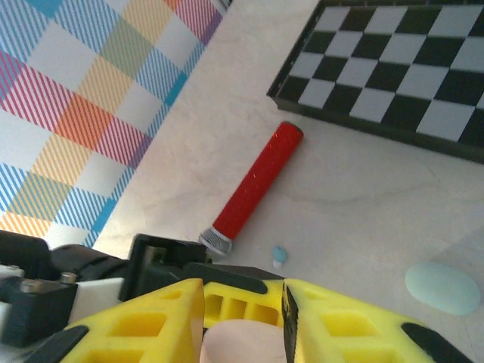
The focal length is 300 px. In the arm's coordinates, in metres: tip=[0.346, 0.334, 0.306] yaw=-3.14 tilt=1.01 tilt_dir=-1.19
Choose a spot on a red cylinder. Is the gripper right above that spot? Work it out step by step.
Red cylinder: at (281, 147)
Where the gripper would land: (380, 315)
Error right in the image: about -0.083 m
Error up in the image: about 0.220 m
Image right, in the arm's axes = (cos(yaw), sin(yaw)) = (cos(-3.14), sin(-3.14)) = (-1.000, -0.002)
Image up, in the arm's axes = (-sin(yaw), cos(yaw)) = (0.002, -1.000)
Move = error right * image right + error up * image up = -0.083 * (-1.000, -0.002) + 0.220 * (0.002, -1.000) = (0.083, -0.220) m
Goal = tip + move = (0.346, 0.334) + (0.083, -0.220) = (0.429, 0.114) m
Distance to move = sqrt(0.083^2 + (-0.220)^2) = 0.235 m
Lined up (within 0.02 m)? 0.235 >= 0.02, so no
